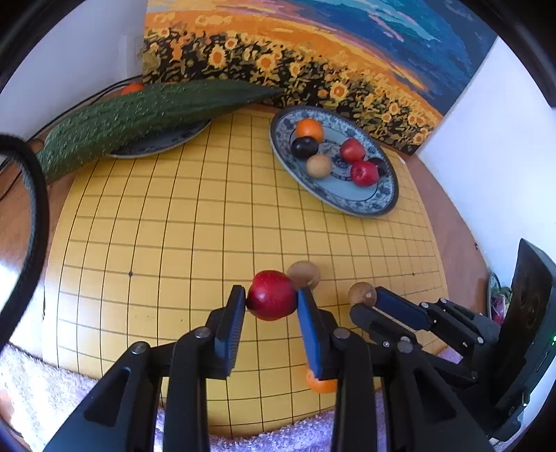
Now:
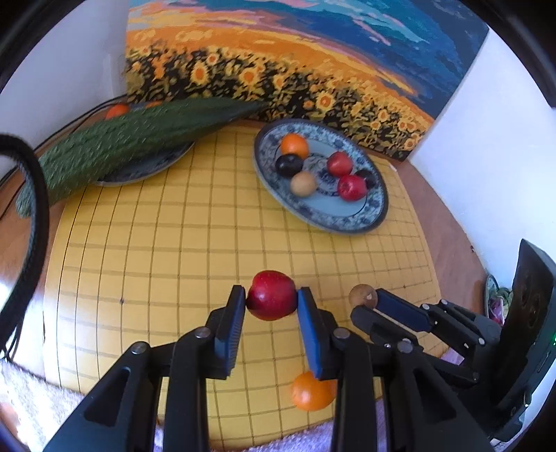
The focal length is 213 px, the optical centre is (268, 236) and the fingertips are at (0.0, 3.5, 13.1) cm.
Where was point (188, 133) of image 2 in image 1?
[207, 110]
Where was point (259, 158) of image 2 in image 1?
[275, 139]
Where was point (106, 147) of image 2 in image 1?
[123, 119]
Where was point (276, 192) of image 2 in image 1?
[293, 171]
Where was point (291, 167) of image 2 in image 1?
[307, 148]
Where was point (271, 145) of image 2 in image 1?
[287, 129]
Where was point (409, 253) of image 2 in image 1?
[417, 242]
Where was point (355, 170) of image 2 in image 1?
[367, 158]
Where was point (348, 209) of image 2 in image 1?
[360, 193]
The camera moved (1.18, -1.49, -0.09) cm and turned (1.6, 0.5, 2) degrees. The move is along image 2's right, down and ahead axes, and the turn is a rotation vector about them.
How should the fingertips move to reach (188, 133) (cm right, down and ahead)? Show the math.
Match in image 1: (207, 110)
Lens distortion: noticeable, but triangulation still works here
Without the rotation = (207, 110) rotated by (-1.6, -0.5, -2) degrees = (202, 120)
Parallax in x = 202 − 188 = 14 px
Pixels from centre = 202 − 268 = -66 px
Depth = (focal length × move right − pixels from centre × move ahead) / parallax = (213 × 1.18 − (-66) × (-0.09)) / 14 = (251.34 − 5.94) / 14 = 245.4 / 14 = 17.5 cm
Right of the camera ≈ -7.6 cm
Down from the camera ≈ -9.8 cm
From the fingertips = (right, down, depth) − fingertips = (-7.6, -9.8, 17.5) − (0.0, 3.5, 13.1) = (-7.6, -13.3, 4.4) cm
Between the fingers? no
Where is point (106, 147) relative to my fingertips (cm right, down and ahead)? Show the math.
Match in image 1: (123, 119)
Lens distortion: too large to triangulate
Estimated depth ≈ 12.8 cm
Right of the camera ≈ -13.6 cm
Down from the camera ≈ -7.5 cm
From the fingertips = (right, down, depth) − fingertips = (-13.6, -7.5, 12.8) − (0.0, 3.5, 13.1) = (-13.6, -11.0, -0.3) cm
Between the fingers? no
